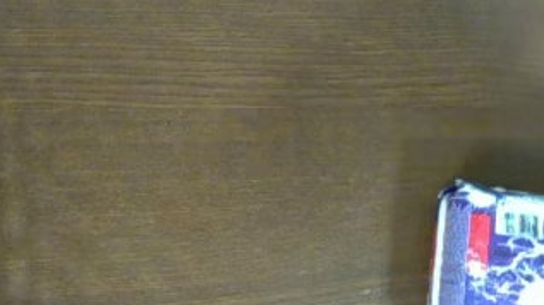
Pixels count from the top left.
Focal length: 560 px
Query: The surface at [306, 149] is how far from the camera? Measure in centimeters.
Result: 40.9
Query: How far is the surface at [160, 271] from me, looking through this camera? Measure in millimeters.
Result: 382
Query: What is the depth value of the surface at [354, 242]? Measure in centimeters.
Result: 40.3
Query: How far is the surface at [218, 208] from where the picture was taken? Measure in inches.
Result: 15.5
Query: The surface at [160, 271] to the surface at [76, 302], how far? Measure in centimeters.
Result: 6.0
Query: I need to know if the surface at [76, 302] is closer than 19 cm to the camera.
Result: no
